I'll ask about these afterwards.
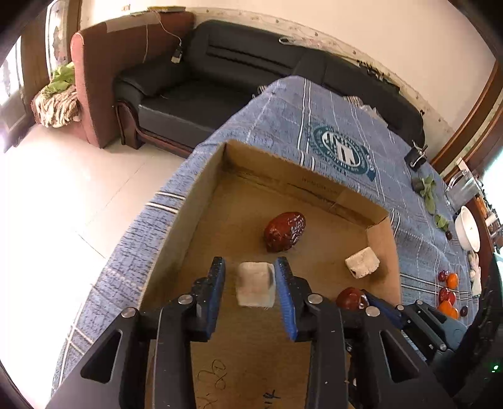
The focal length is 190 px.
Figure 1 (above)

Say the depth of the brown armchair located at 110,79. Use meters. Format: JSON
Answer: {"result_m": 0.730}
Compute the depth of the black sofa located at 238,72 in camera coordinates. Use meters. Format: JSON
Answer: {"result_m": 1.021}
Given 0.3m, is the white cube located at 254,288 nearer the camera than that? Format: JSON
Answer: {"result": true}
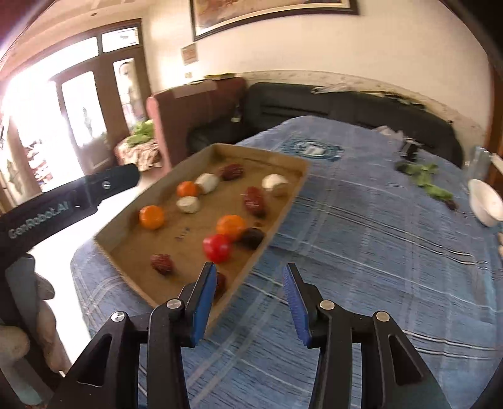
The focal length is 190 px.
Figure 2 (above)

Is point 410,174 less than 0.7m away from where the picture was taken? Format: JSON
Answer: {"result": true}
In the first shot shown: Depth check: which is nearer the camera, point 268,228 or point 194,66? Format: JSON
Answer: {"result": "point 268,228"}
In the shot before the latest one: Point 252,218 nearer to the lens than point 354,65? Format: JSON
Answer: {"result": true}
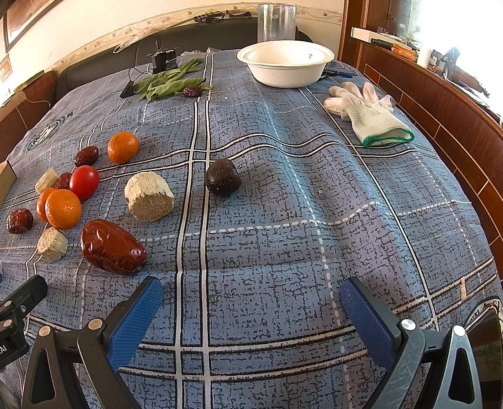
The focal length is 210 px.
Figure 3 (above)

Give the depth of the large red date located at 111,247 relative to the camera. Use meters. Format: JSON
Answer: {"result_m": 0.101}
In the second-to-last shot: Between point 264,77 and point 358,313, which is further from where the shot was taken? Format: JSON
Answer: {"result": "point 264,77"}
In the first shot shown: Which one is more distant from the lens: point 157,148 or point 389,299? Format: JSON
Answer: {"result": "point 157,148"}
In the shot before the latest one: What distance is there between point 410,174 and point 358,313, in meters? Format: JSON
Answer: {"result_m": 0.392}
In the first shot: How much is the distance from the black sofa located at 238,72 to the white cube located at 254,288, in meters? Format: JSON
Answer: {"result_m": 1.318}
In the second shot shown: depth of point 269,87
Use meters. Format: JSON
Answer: {"result_m": 1.388}
